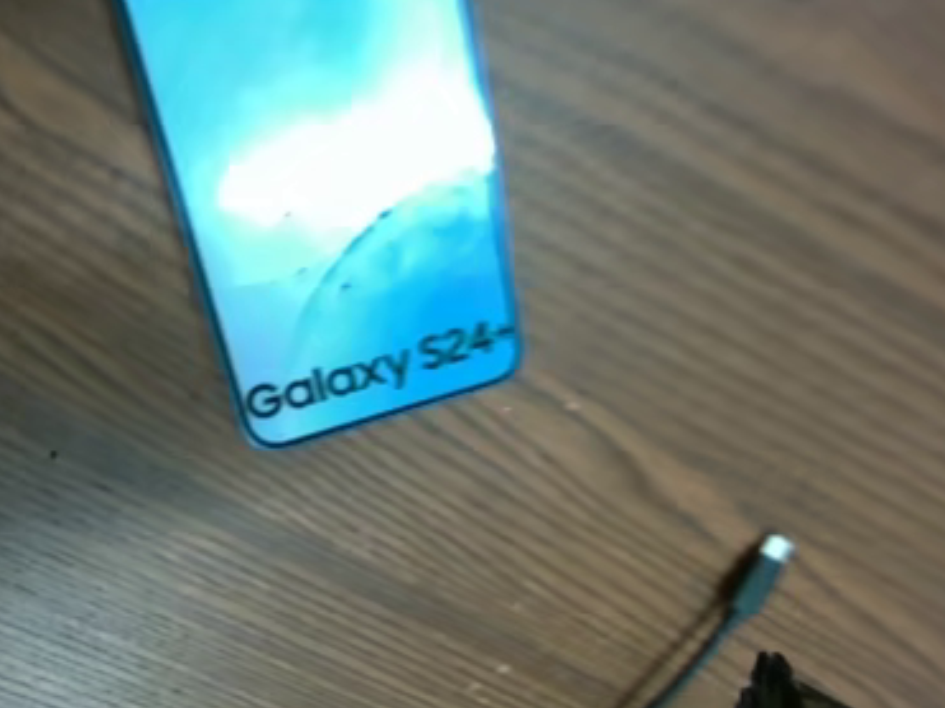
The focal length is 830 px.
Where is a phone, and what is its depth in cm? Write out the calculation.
Pixel: (309, 62)
Endpoints: (180, 209), (492, 124)
Size in pixels = sqrt((492 - 180)^2 + (209 - 124)^2) = 323 px
True size: about 7.5 cm
Depth = focal length * true size / size in pixels = 830 * 7.5 / 323 = 19.3 cm
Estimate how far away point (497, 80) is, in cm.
20.1
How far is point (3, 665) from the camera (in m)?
0.222
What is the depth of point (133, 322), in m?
0.200
